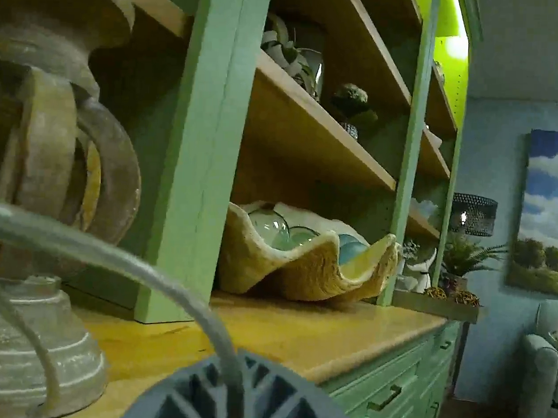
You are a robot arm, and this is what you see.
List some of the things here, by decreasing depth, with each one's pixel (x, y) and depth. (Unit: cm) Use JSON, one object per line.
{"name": "dark lampshade", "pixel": [473, 215], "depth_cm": 306.4}
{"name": "green potted plant", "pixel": [462, 255], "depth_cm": 283.1}
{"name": "giant clam shell bowl", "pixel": [281, 250], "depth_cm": 78.3}

